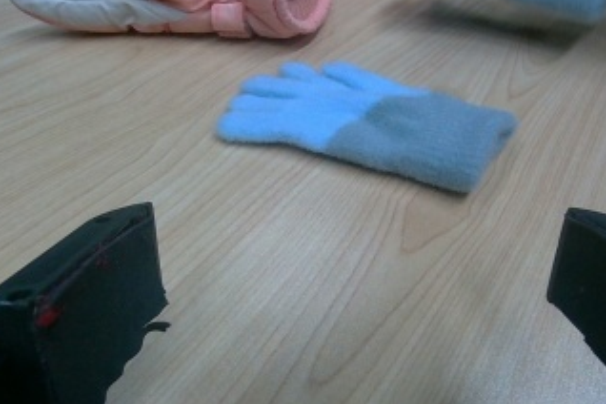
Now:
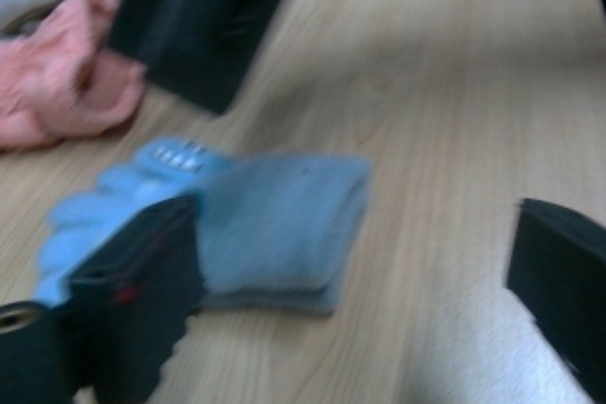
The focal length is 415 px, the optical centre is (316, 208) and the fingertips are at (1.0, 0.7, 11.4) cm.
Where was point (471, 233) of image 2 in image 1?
out of view
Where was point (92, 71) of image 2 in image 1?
out of view
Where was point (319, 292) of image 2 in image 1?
[459, 192]
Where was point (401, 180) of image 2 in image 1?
[545, 130]
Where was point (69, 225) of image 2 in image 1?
[249, 91]
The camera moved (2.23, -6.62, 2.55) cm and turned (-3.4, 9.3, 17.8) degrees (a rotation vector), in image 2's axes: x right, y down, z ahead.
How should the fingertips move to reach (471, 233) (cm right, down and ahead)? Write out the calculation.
In image 1: out of view, so can't triangulate
Depth by eye ≈ 16.8 cm
Right of the camera = (x - centre x) · depth / focal length = (471 - 316) · 16.8 / 415 = 6.3 cm
Down from the camera = (y - centre y) · depth / focal length = (233 - 208) · 16.8 / 415 = 1.0 cm
Offset = (right, down, depth) - fingertips = (6.3, 1.0, 16.8) - (1.0, 0.7, 11.4) = (5.3, 0.3, 5.4) cm
Would closing now pinch that exact spot? no
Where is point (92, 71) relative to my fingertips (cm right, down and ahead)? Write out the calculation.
In image 1: out of view, so can't triangulate
Depth by eye ≈ 21.8 cm
Right of the camera ≈ -11.9 cm
Down from the camera ≈ -7.3 cm
Offset = (right, down, depth) - fingertips = (-11.9, -7.3, 21.8) - (1.0, 0.7, 11.4) = (-12.9, -8.0, 10.4) cm
Would closing now pinch that exact spot? no
